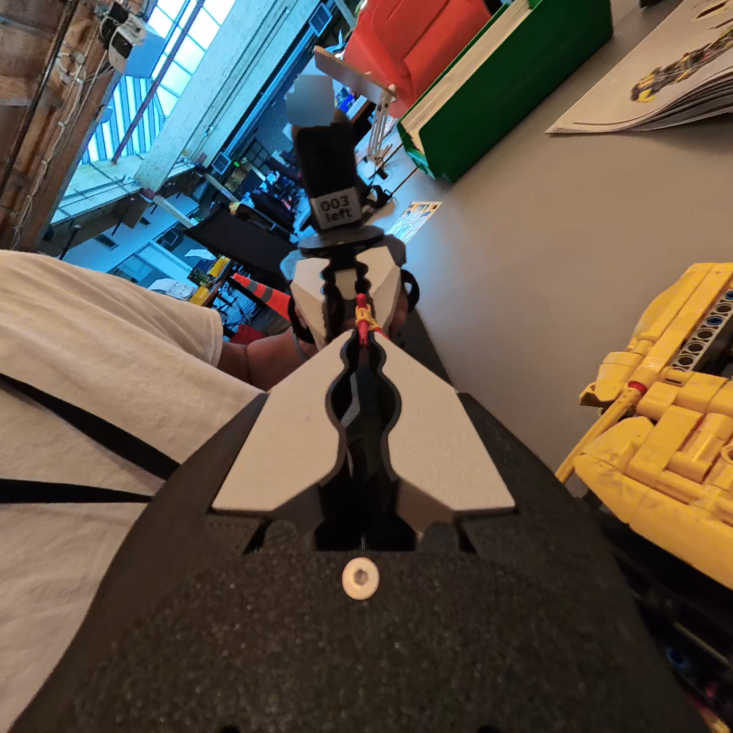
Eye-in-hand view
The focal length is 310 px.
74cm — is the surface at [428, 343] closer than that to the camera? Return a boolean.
true
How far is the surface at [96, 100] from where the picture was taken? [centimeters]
373.7cm
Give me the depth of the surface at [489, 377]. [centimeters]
26.1cm
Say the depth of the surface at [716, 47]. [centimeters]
27.6cm
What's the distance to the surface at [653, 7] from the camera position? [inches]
15.6in
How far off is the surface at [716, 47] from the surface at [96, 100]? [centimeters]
579.3cm
